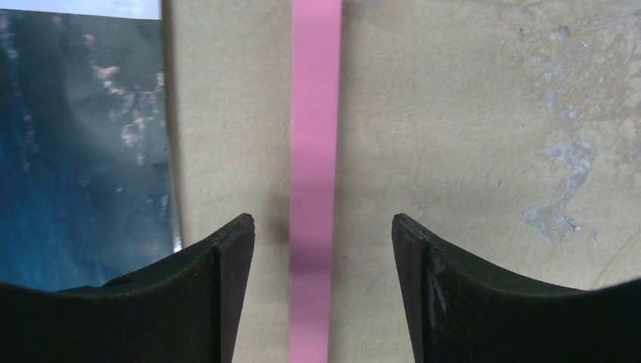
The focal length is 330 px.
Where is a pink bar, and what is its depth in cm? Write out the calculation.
Position in the image: (308, 256)
Opposite edges: (291, 181), (334, 181)
Size in pixels = 334 - 291 = 43 px
Real size ≈ 1.9 cm
Depth = focal length × real size / size in pixels = 330 × 1.9 / 43 = 14.6 cm
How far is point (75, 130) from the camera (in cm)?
14.9
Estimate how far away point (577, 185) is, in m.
0.180
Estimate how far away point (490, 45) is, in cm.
16.0
